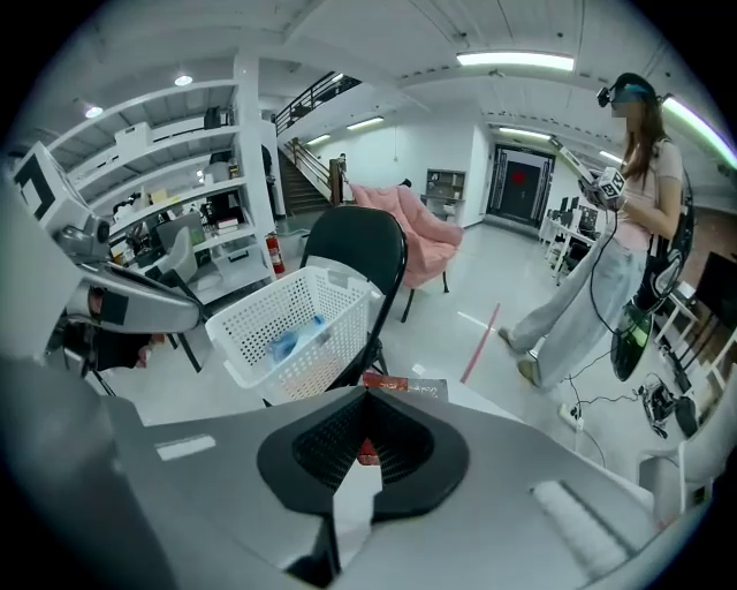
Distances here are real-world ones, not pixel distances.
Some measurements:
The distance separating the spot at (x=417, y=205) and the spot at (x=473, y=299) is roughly three feet.
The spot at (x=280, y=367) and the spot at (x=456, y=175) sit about fourteen feet from each other.
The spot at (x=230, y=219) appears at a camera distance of four feet.
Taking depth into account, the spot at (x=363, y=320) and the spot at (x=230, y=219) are five feet apart.
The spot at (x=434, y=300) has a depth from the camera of five feet.
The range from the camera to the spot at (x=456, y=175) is ten feet.
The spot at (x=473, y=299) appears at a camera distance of five feet.
